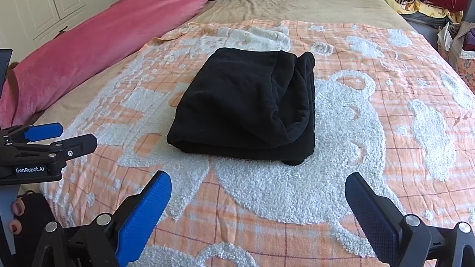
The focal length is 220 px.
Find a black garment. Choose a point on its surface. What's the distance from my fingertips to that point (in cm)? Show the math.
Where the fingertips would meet: pixel (259, 174), depth ≈ 12.9 cm
Black garment: pixel (249, 104), depth ≈ 28.2 cm
Forward = object depth − fingertip depth = 28.2 − 12.9 = 15.3 cm
Right of the fingertips ≈ -1.3 cm
Down from the fingertips ≈ -4.9 cm
Straight-line distance = √(forward² + right² + down²) = √(15.3² + (-1.3)² + (-4.9)²) = 16.1 cm
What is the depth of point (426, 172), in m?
0.228
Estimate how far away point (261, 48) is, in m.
0.545
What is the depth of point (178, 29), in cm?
73.1
